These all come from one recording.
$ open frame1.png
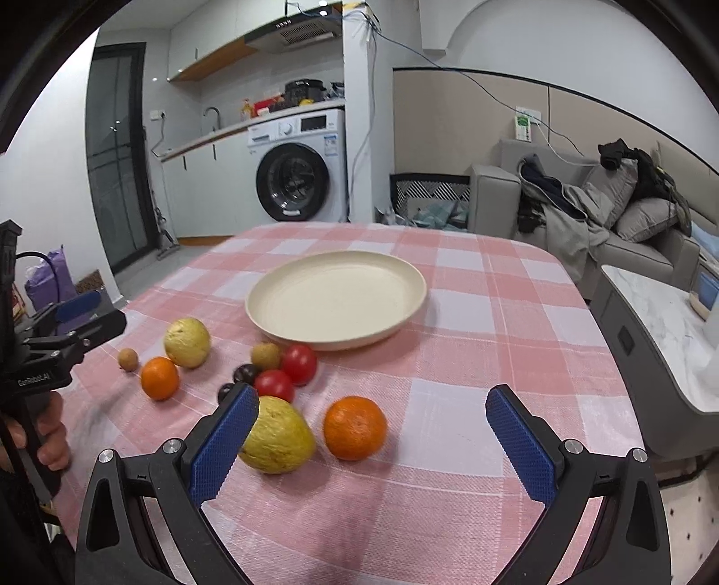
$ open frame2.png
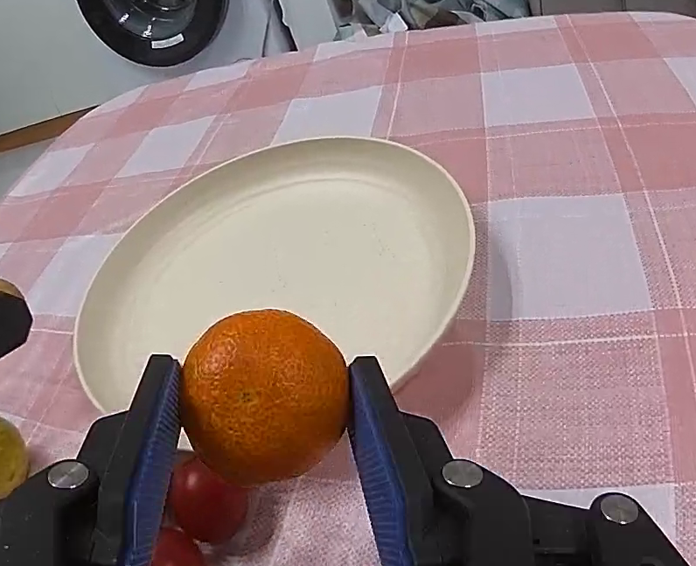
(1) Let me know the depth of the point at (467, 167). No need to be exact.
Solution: Looks like 12 inches.
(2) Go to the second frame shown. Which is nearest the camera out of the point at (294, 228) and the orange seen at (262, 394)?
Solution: That would be the orange seen at (262, 394).
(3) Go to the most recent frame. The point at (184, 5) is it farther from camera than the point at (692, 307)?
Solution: yes
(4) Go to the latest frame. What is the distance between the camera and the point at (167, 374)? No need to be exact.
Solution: It's roughly 4 inches from the lens.
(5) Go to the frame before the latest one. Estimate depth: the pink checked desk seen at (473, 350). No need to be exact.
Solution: Close to 9 inches.
